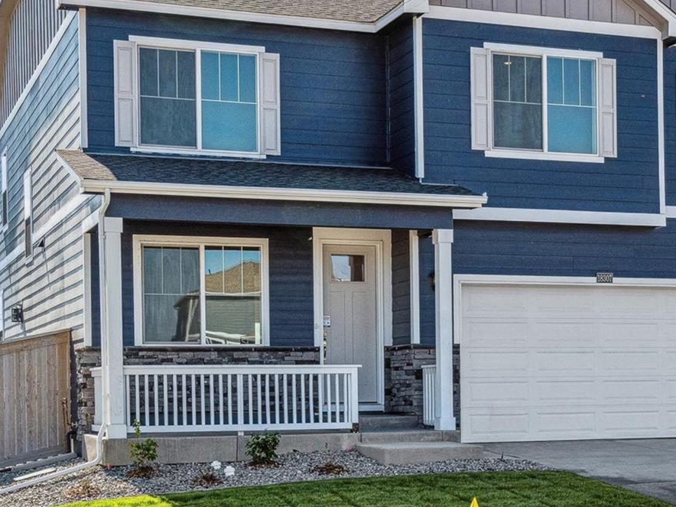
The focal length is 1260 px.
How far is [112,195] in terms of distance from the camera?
47.2ft

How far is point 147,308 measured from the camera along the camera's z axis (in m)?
16.4

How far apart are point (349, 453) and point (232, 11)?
604 centimetres

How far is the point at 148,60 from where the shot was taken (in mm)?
16711

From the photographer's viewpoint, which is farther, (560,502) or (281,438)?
(281,438)

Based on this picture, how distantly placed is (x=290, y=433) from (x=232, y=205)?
2850mm

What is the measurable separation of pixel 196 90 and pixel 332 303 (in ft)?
11.1

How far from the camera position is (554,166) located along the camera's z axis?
679 inches

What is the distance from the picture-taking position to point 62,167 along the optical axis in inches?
714

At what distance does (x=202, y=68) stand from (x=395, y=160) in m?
2.91

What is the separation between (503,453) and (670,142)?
559 centimetres

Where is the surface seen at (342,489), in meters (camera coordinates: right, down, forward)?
(0.05, 2.36, 12.62)

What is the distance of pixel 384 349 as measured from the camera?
56.6 ft

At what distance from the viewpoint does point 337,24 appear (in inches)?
684

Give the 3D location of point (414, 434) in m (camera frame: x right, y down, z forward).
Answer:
(0.95, 2.27, 15.71)

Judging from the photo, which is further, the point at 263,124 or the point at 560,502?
the point at 263,124

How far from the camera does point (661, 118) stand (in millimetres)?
17720

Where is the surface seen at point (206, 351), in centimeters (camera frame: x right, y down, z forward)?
(-171, 127, 1648)

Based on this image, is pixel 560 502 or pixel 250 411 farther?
pixel 250 411

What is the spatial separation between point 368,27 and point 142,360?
18.0ft

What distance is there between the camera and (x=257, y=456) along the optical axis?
47.0 ft
